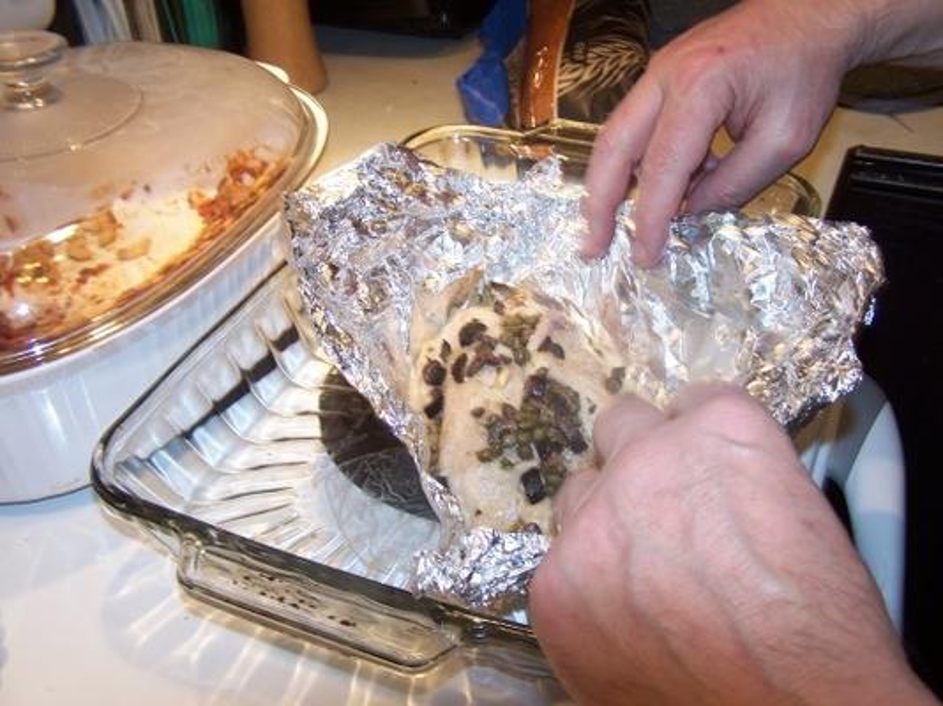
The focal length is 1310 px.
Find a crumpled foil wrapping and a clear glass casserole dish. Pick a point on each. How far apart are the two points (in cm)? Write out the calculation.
Crumpled foil wrapping: at (647, 315), depth ≈ 64.2 cm
Clear glass casserole dish: at (325, 472), depth ≈ 61.7 cm
Offset across the image ≈ 17.2 cm
Depth offset = 64.2 - 61.7 = 2.5 cm
Straight-line distance = √(offset across the image² + depth offset²) = √(17.2² + 2.5²) = 17.4 cm
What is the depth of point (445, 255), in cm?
65.6
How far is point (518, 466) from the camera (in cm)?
57.9
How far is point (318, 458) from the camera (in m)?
0.625
